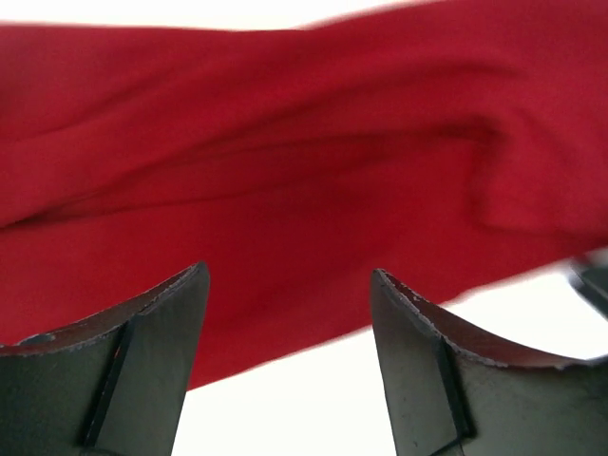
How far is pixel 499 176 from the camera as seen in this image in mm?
302

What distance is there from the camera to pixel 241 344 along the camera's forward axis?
264 millimetres

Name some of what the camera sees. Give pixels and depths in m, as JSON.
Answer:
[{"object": "red cloth", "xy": [284, 142], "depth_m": 0.245}]

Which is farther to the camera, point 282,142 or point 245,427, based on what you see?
point 245,427

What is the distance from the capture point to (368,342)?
0.300 metres

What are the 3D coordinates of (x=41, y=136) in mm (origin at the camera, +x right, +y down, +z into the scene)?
(-144, -52, 203)

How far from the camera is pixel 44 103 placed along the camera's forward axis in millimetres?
200

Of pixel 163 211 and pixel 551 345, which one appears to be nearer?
pixel 163 211

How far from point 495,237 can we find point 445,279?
0.060 meters

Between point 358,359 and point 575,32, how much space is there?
1.052ft

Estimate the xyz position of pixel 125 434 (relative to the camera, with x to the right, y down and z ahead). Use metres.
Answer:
(-0.040, 0.046, 0.083)

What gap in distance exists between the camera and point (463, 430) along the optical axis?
2.55 inches

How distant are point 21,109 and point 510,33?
13.09 inches

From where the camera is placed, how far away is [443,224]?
11.59 inches

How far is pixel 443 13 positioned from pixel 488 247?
0.187 metres

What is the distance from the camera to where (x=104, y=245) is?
226mm

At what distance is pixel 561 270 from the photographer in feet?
1.158
